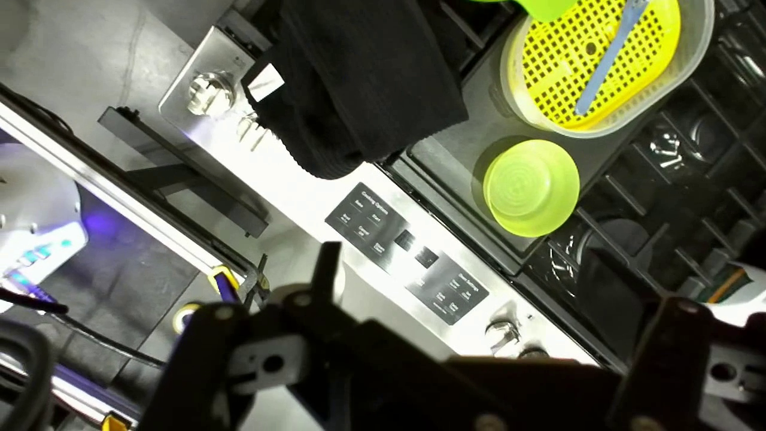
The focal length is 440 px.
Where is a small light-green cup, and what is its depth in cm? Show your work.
Position in the image: (531, 188)
Endpoints: (491, 214), (574, 162)
Span in the image = sqrt((574 - 491)^2 + (214 - 162)^2) = 98 px
Real span: about 12.2 cm
Distance = focal length * real span / span in the image = 440 * 12.2 / 98 = 54.8 cm
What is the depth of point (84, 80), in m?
1.336
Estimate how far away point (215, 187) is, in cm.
146.1
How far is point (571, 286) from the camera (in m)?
0.663
